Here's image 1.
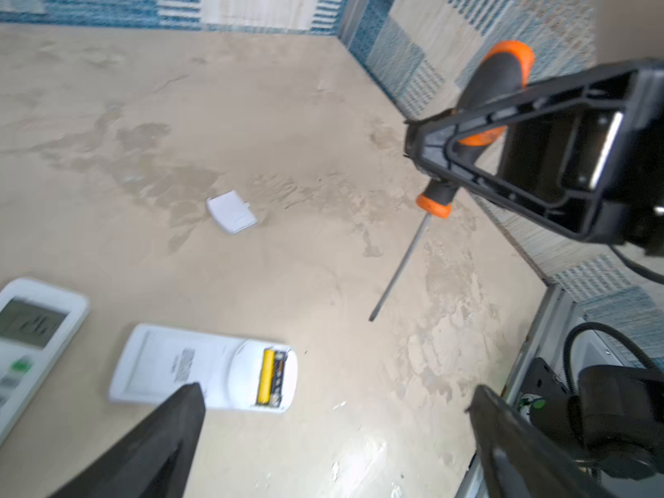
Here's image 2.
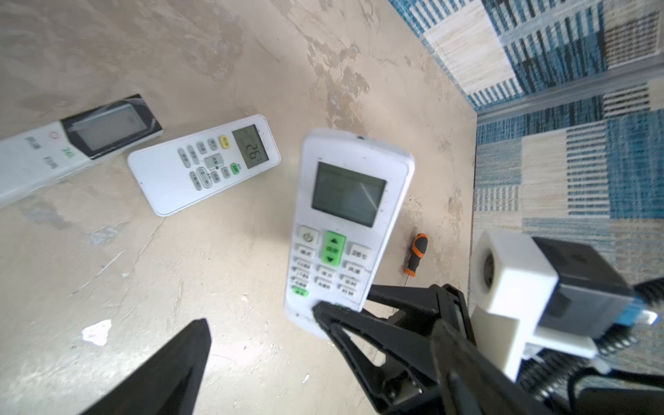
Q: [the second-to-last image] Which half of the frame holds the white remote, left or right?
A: left
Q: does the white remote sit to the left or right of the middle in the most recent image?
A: left
